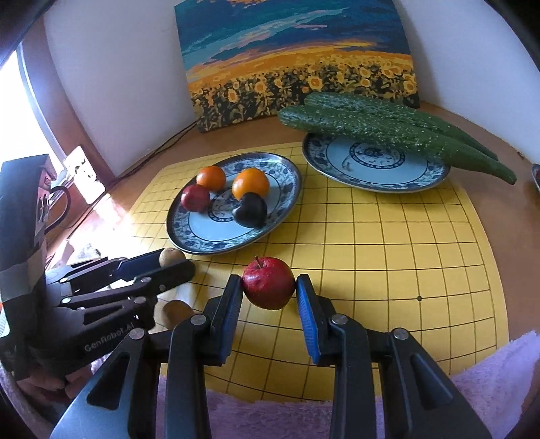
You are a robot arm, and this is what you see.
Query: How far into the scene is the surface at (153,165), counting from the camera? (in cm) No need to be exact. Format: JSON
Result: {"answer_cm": 40}
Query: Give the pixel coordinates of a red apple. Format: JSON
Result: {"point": [269, 283]}
